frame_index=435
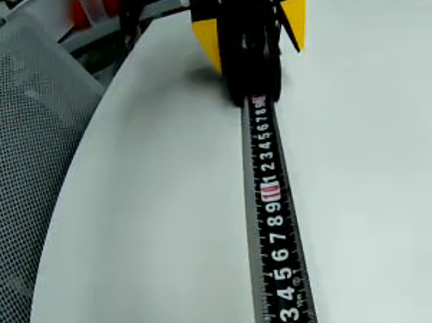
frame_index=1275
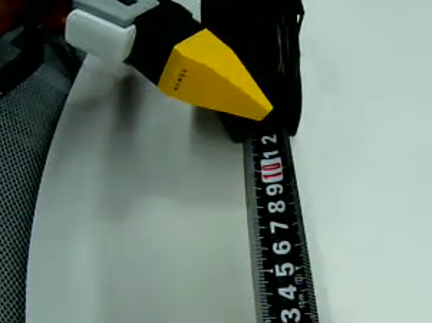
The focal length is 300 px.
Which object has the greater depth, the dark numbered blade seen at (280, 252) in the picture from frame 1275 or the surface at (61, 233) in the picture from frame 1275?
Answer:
surface at (61, 233) in the picture from frame 1275
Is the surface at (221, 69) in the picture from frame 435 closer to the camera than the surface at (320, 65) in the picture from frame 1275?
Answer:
No.
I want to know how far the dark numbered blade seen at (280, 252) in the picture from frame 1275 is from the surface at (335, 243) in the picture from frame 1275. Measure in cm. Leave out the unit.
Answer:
3.6
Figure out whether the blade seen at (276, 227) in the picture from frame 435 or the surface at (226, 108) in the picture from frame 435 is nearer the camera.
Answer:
blade seen at (276, 227) in the picture from frame 435
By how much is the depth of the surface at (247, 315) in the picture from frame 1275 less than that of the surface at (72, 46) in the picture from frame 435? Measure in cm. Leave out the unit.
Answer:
99.4
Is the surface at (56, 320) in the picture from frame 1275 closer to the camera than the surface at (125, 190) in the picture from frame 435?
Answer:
Yes.
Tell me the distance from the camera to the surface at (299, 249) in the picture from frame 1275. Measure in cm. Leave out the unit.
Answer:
11.3
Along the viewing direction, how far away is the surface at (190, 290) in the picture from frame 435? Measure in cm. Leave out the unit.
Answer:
15.2
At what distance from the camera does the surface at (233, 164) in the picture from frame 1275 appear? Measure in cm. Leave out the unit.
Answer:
17.1
